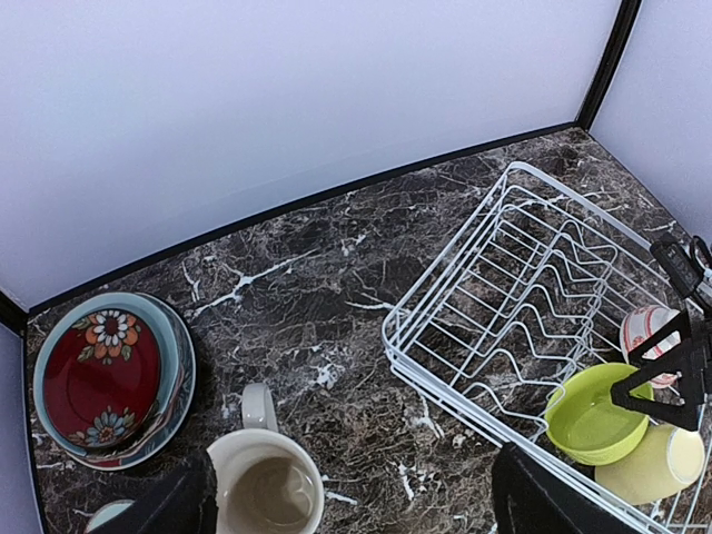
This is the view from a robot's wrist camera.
**Question:** Which way should the red-patterned bowl located at (102, 373) be pushed to move it toward the middle of the photo, left or right?
**Answer:** Right

**Question:** Which way should the gripper move sideways to back away from the cream mug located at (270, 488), left or right, from the camera's view?
**Answer:** Right

